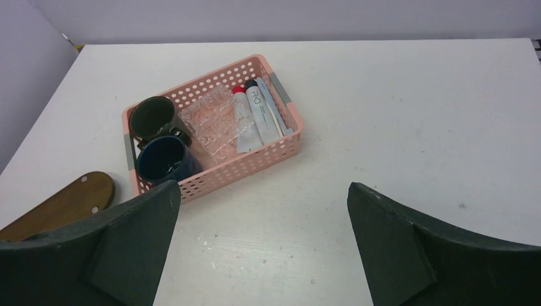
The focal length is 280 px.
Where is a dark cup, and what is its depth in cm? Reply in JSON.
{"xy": [154, 120], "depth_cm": 53.6}
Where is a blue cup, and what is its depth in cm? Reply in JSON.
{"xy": [168, 162], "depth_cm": 50.6}
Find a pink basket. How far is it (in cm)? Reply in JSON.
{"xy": [224, 173], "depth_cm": 47.1}
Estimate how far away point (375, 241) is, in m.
0.11
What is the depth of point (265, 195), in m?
0.49
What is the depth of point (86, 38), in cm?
78.5
